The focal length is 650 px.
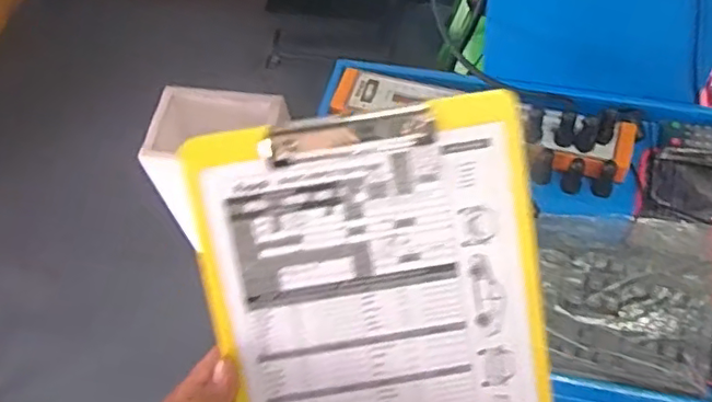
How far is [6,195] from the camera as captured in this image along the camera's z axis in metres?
2.032

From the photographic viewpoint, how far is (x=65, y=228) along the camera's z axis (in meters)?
1.961

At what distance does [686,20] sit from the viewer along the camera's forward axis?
634mm

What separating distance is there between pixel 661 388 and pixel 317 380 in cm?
36.4

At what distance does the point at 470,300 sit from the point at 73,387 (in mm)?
1556

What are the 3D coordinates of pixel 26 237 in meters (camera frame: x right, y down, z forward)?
(-0.946, 0.112, 1.971)

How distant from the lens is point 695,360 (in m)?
0.611

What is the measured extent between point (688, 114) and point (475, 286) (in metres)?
0.446

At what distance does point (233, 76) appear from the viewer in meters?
2.238

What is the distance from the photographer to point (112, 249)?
1.882 m

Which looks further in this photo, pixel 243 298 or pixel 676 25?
pixel 676 25

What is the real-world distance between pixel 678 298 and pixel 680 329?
1.23 inches

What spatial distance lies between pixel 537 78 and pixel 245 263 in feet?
1.360

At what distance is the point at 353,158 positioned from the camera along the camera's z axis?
1.492 ft

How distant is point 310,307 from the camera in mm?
470

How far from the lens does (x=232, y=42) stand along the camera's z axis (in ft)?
7.344

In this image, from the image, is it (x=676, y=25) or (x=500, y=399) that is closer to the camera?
(x=500, y=399)

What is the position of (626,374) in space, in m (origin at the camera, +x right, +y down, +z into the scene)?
(0.275, 0.175, 0.626)

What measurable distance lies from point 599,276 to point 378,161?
326mm

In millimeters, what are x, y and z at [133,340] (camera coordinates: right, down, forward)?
(-588, 377, 1774)

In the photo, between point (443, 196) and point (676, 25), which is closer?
point (443, 196)
